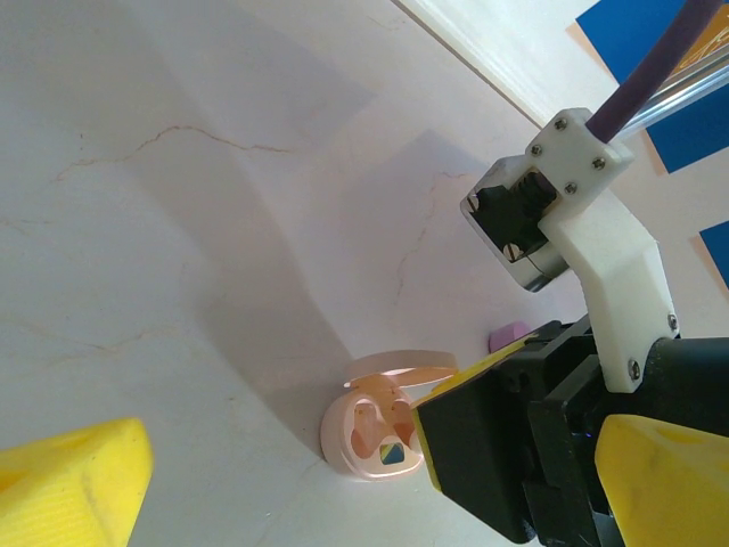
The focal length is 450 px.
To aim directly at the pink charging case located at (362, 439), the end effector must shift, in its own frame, down.
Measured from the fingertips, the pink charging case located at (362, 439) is 107 mm away.
